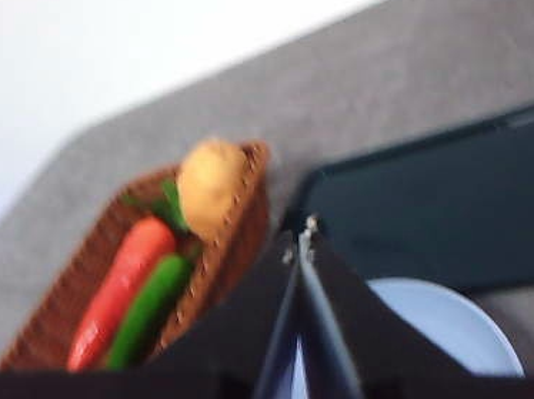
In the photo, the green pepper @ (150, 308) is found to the left of the gripper.
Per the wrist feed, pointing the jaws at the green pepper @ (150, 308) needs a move down.
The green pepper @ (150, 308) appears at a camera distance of 48.7 centimeters.
